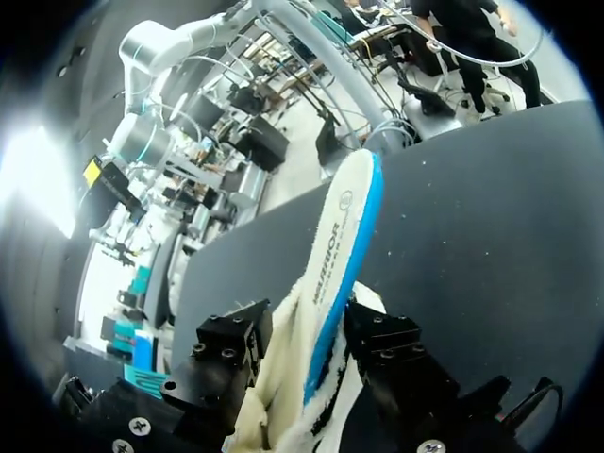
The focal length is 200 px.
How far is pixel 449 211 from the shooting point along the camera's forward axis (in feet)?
0.452

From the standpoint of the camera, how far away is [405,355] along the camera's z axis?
6.0cm

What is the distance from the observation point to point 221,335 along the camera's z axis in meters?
0.068

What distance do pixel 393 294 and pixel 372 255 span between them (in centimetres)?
4.3

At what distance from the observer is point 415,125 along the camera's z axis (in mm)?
749

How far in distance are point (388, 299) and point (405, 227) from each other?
0.064 meters

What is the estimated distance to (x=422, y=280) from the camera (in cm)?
13.4

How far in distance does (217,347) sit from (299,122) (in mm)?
2783

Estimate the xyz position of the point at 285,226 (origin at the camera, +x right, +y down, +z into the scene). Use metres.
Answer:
(-0.031, -0.008, 0.283)

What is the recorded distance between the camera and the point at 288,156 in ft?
6.924

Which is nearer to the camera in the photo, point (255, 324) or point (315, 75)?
point (255, 324)

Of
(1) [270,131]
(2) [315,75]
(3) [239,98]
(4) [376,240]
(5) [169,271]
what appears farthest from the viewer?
(3) [239,98]

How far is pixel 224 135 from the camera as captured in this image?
183.7 centimetres

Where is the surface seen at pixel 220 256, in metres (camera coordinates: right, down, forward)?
(-0.187, 0.053, 0.401)

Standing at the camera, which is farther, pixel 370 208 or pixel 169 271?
pixel 169 271

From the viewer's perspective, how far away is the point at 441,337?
104 millimetres

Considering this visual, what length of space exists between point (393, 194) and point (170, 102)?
18.473 feet

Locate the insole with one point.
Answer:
(342,236)
